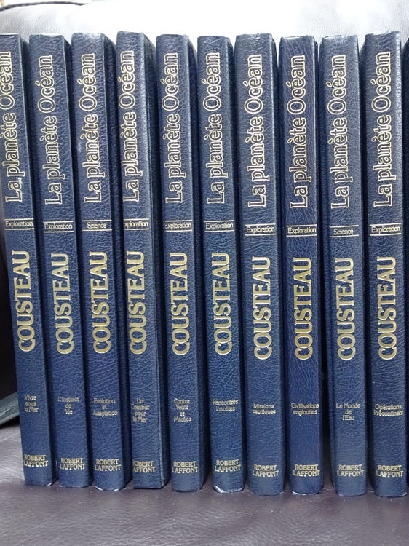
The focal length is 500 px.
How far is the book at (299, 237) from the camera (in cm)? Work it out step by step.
Edges: (296, 37), (305, 494)
Physical size ≈ 38.0 cm
Size in pixels = √((305 − 296)² + (494 − 37)²) = 457 px
Distance = focal length × physical size / size in pixels = 500 × 38.0 / 457 = 41.6 cm
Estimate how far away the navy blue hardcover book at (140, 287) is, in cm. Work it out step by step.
Edges: (134, 32), (149, 487)
Physical size ≈ 38.1 cm
Size in pixels = √((149 − 134)² + (487 − 32)²) = 455 px
Distance = focal length × physical size / size in pixels = 500 × 38.1 / 455 = 41.9 cm
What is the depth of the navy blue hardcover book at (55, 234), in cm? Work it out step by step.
Edges: (47, 35), (72, 488)
Physical size ≈ 38.0 cm
Size in pixels = √((72 − 47)² + (488 − 35)²) = 454 px
Distance = focal length × physical size / size in pixels = 500 × 38.0 / 454 = 41.9 cm
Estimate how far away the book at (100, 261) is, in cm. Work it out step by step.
Edges: (91, 34), (111, 489)
Physical size ≈ 38.0 cm
Size in pixels = √((111 − 91)² + (489 − 34)²) = 455 px
Distance = focal length × physical size / size in pixels = 500 × 38.0 / 455 = 41.8 cm
